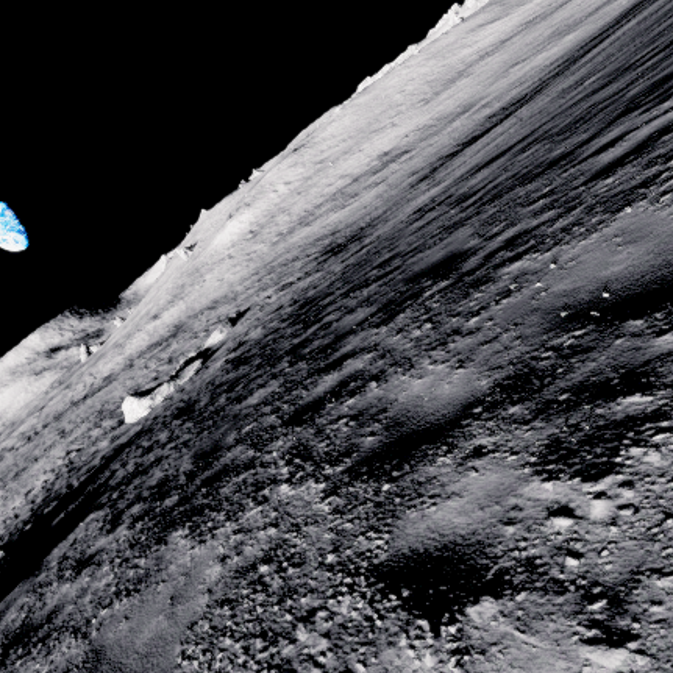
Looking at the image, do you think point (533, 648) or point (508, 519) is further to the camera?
point (508, 519)

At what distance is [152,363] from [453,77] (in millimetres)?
45380

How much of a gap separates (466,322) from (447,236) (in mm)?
4218

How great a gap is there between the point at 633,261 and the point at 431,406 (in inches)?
62.3

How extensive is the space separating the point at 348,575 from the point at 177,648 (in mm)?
1356

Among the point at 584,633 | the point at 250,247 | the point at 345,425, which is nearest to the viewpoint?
the point at 584,633

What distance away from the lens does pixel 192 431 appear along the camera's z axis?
932cm

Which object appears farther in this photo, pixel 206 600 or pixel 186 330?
pixel 186 330

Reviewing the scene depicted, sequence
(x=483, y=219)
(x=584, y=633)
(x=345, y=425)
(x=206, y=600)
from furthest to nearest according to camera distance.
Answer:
(x=483, y=219) → (x=345, y=425) → (x=206, y=600) → (x=584, y=633)

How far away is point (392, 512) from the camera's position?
2.74m

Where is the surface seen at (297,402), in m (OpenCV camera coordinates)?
(-0.47, 0.77, 5.92)

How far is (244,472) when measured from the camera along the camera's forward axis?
5.03 metres

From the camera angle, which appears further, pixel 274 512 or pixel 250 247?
pixel 250 247

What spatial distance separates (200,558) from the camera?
3.95 m

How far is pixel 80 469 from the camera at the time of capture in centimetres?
2249

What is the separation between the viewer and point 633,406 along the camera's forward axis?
220 centimetres

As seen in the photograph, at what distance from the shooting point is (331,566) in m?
2.71

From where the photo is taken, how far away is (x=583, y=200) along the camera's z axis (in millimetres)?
4934

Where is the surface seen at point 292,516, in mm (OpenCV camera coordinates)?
(-313, 1251, 3497)

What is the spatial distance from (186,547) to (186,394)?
13.9m

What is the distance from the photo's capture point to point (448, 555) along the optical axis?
7.24ft

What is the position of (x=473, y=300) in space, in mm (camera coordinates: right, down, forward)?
(1261, -337, 4664)

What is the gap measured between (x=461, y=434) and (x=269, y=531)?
1572 millimetres
